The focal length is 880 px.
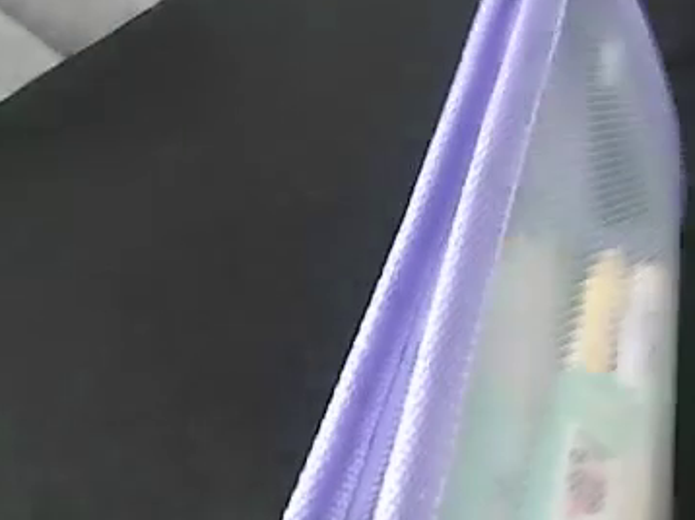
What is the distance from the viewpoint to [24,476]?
291mm

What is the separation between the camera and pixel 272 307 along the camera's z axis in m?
0.301

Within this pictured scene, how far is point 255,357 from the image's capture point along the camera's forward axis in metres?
0.291

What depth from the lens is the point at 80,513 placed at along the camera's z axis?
0.908ft

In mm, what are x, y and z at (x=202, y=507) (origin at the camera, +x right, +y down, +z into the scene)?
(-44, 75, 266)

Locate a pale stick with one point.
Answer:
(604, 307)

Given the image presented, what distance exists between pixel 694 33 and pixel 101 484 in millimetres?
254

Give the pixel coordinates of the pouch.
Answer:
(558,245)

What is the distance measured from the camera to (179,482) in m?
0.273

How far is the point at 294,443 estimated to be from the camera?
270 millimetres

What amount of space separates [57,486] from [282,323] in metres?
0.089

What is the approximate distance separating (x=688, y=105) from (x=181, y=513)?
0.212 m

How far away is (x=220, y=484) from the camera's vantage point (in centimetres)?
26.8

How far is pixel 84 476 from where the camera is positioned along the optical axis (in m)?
0.284

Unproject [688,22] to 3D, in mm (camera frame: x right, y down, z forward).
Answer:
(121, -84, 320)
